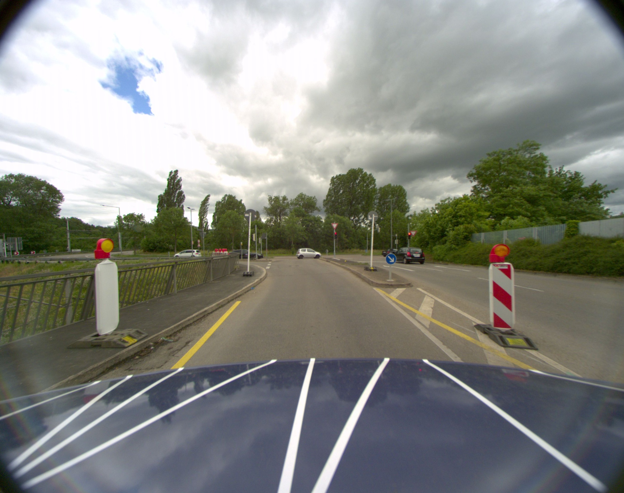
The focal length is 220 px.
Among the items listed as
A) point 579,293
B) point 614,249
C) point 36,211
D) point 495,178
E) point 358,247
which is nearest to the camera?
point 579,293

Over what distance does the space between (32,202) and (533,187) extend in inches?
4721

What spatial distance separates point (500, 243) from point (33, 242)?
370ft

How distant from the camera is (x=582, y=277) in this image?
907cm

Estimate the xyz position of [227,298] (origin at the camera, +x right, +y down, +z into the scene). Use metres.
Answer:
(-2.54, 1.47, 6.49)

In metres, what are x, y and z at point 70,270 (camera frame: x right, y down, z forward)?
(-23.66, 2.06, 21.32)

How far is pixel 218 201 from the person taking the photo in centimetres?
7909

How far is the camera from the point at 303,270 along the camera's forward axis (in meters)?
15.0

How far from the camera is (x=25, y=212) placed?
6639 centimetres

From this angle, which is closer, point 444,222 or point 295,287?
point 295,287

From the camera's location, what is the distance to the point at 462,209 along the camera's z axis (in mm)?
21246

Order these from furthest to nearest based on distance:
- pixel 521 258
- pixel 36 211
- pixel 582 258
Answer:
pixel 36 211 > pixel 521 258 > pixel 582 258

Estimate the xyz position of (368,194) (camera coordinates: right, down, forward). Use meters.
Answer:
(16.67, -16.26, 66.07)

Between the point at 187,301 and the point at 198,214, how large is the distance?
66.5 metres

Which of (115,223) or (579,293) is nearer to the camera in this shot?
(579,293)

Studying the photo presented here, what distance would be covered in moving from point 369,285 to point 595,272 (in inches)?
392

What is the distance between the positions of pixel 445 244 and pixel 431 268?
31.8ft

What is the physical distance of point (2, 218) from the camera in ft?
206

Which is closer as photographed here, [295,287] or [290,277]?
[295,287]

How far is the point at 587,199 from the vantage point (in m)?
25.2

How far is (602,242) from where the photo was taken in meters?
9.74

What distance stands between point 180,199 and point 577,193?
97053mm

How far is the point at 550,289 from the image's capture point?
23.2ft
